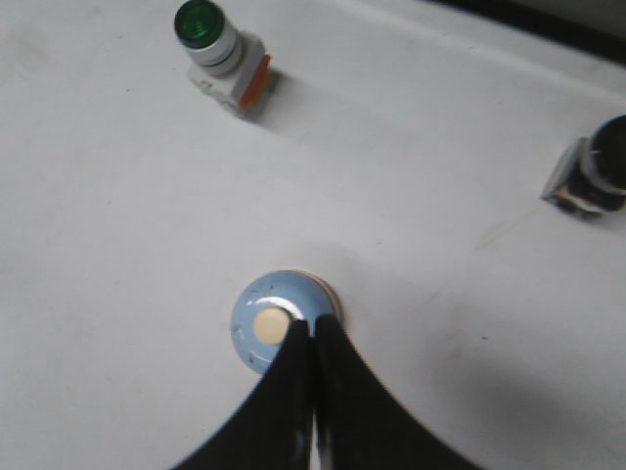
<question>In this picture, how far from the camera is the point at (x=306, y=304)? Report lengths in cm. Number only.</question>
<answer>25.6</answer>
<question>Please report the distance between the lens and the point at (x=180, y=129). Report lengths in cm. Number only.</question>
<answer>31.6</answer>
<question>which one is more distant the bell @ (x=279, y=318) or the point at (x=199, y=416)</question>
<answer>point at (x=199, y=416)</answer>
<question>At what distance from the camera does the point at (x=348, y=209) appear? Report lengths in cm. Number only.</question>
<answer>29.4</answer>
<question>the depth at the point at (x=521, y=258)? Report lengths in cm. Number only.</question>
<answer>27.7</answer>
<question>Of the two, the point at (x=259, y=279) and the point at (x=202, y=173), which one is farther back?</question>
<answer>point at (x=202, y=173)</answer>
